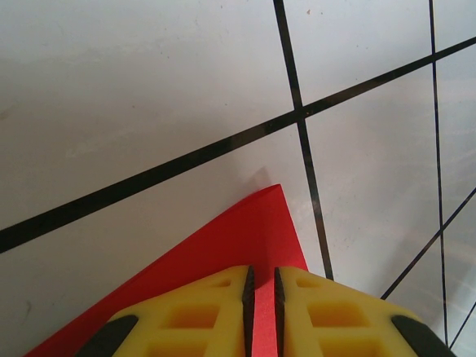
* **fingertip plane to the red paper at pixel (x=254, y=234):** 0.7 cm.
